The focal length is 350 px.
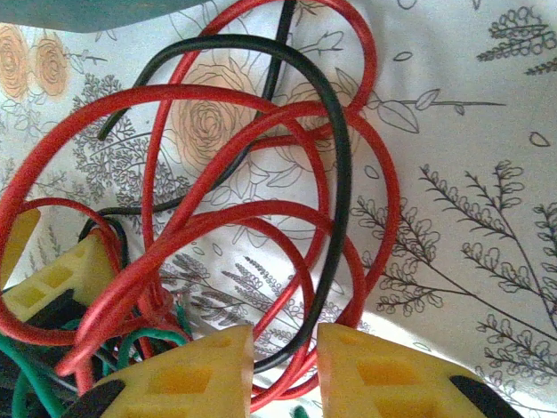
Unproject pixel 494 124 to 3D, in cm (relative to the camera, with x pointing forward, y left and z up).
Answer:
(7.8, -4.9, 1.9)

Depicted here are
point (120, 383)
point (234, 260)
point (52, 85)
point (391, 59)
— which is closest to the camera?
point (120, 383)

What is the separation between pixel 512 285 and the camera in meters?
0.082

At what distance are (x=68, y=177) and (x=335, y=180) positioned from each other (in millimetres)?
147

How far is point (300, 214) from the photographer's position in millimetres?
84

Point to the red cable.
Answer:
(217, 102)

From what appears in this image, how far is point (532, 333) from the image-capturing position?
0.081 meters

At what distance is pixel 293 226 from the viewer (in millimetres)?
111

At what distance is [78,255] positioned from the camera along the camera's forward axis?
149mm

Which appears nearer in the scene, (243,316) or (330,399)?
(330,399)

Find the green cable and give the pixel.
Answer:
[149, 333]

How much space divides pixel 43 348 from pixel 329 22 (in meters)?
0.132

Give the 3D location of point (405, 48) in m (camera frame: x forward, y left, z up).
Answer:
(0.084, -0.031, 0.039)

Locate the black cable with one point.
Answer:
(344, 156)

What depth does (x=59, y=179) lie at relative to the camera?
0.601 ft

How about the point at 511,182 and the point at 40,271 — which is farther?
the point at 40,271

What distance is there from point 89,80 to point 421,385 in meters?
0.168

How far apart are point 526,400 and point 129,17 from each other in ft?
0.523

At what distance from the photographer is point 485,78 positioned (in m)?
0.077

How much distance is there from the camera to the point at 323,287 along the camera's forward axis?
0.083m
